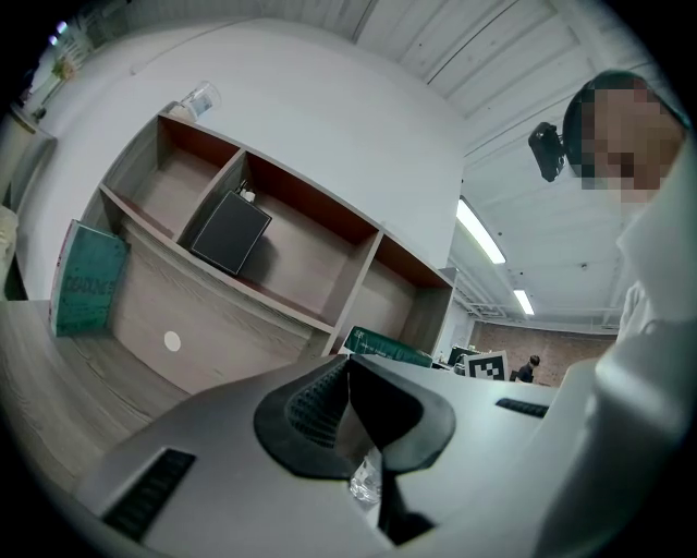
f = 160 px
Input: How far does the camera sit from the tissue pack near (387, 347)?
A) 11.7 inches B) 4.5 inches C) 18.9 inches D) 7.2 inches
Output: A
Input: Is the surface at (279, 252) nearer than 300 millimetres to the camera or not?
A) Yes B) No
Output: B
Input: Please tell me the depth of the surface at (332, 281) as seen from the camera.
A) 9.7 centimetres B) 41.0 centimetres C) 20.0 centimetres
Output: B
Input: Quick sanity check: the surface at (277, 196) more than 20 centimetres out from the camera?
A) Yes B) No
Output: A
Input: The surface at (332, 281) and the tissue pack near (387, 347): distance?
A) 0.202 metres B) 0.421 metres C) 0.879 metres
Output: A
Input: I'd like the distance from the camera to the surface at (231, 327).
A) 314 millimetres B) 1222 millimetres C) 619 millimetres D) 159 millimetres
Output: A
